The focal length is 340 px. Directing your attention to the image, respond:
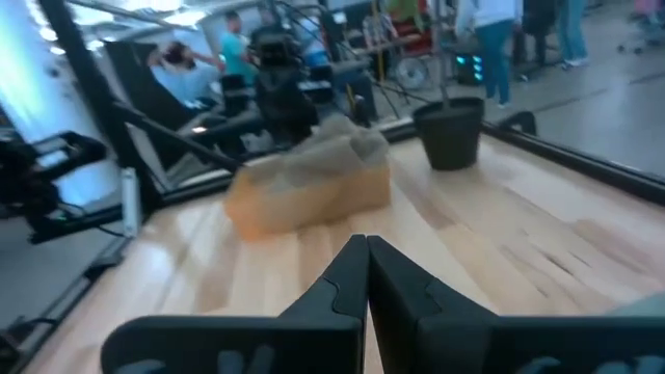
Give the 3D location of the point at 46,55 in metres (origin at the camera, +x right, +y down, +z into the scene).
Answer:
(-2.741, -1.274, 3.179)

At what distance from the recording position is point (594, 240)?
0.34m

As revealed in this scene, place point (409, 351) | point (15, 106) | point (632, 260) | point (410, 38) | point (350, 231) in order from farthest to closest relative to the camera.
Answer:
point (410, 38) > point (15, 106) > point (350, 231) > point (632, 260) > point (409, 351)

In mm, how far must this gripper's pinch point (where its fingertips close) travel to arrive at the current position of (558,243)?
330

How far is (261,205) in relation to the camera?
1.604 ft

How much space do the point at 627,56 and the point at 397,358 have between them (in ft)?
17.68

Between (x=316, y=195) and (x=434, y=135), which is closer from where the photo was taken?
(x=316, y=195)

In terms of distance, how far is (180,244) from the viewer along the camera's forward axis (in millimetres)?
569

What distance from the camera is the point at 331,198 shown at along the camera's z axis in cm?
49.9

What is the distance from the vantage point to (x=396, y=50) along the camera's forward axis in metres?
4.13

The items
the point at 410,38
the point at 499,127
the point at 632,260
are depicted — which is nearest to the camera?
the point at 632,260

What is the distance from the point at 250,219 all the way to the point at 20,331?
0.962ft

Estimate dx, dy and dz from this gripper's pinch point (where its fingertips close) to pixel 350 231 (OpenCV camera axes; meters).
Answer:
(0.013, 0.040, 0.364)

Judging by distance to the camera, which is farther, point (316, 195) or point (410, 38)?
point (410, 38)

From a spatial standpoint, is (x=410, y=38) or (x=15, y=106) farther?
(x=410, y=38)

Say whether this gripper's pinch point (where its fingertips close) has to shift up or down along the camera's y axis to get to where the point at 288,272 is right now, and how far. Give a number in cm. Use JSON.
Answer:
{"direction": "down", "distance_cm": 8.6}

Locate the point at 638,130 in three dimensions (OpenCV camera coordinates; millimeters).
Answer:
(2252, -435, 2462)

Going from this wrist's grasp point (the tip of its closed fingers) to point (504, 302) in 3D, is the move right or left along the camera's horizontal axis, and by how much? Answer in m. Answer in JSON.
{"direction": "right", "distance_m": 0.142}

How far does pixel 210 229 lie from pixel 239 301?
0.784 ft

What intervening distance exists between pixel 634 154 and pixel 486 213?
2.52 metres

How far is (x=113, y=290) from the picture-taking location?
0.48 meters

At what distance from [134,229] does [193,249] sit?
0.22 metres

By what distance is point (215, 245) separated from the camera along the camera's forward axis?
0.53 metres

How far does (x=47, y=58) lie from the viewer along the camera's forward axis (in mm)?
3189

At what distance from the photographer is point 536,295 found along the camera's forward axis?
0.30 metres

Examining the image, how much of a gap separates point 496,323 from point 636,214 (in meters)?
0.45

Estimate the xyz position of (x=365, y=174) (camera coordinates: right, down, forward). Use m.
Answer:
(0.045, -0.022, 0.485)
